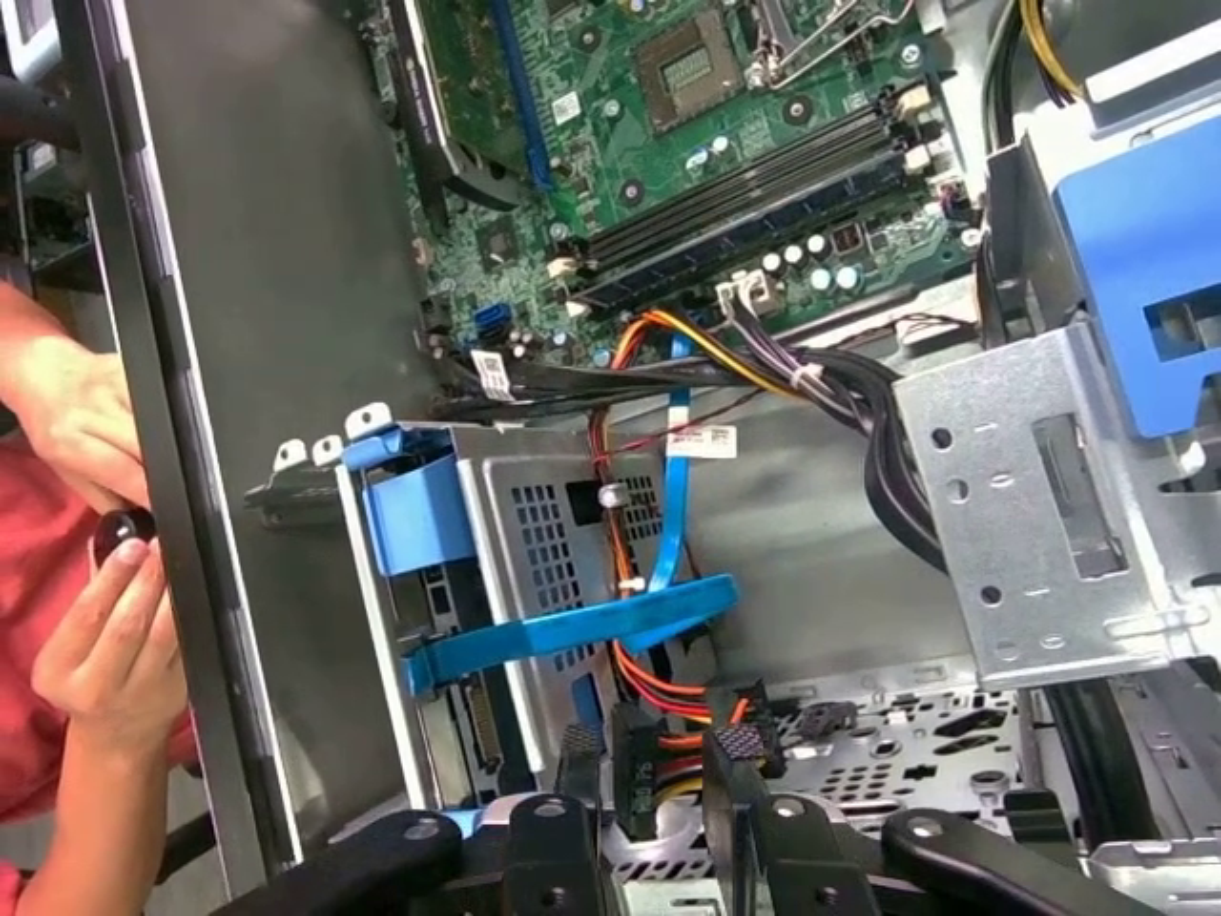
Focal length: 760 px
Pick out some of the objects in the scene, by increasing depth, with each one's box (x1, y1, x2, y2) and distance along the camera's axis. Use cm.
black cable bundle: [1044, 679, 1160, 851], 14.7 cm
black cable bundle: [975, 231, 1009, 349], 20.7 cm
black cable bundle: [727, 303, 946, 572], 23.5 cm
black cable bundle: [981, 0, 1023, 155], 26.0 cm
black cable bundle: [431, 357, 748, 422], 28.0 cm
green motherboard: [395, 0, 973, 364], 33.4 cm

